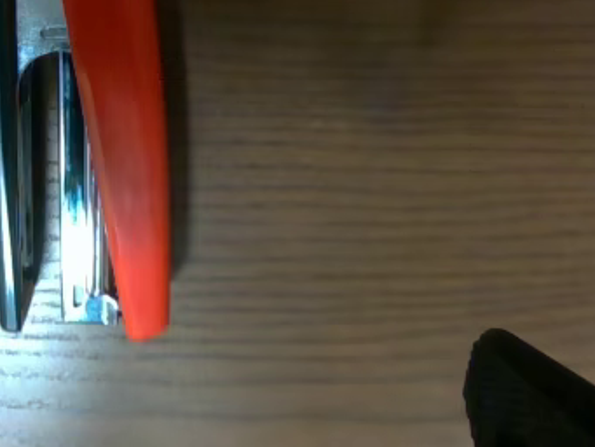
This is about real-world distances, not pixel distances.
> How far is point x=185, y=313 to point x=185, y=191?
3.7 cm.
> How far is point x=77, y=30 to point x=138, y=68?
1.3 cm.
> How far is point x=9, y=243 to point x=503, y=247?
13.2 cm.
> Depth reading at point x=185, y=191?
14.0 cm.
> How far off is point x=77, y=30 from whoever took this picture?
9.8 cm.
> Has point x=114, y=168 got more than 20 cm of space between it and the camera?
No.
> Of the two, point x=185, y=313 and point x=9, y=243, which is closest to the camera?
Point x=9, y=243.
